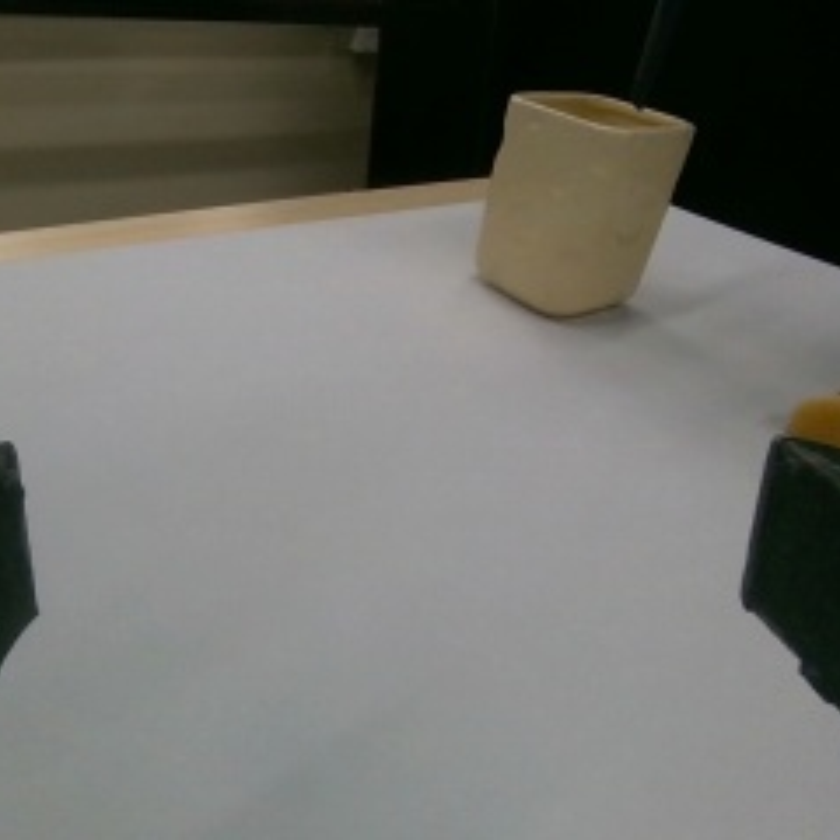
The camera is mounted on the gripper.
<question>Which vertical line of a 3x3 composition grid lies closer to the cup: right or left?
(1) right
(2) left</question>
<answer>(1)</answer>
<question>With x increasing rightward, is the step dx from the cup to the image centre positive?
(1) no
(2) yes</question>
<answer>(1)</answer>
